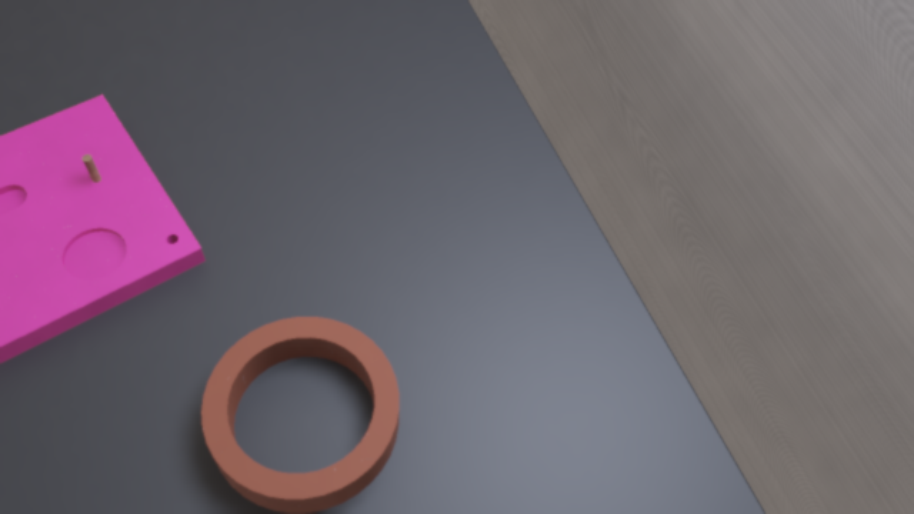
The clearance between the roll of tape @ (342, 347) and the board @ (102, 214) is 0.071 m.
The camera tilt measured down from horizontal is 57°.
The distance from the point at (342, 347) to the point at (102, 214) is 0.173 m.
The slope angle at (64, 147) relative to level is 0°.
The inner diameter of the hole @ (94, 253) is 0.036 m.
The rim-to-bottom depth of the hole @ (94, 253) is 0.004 m.
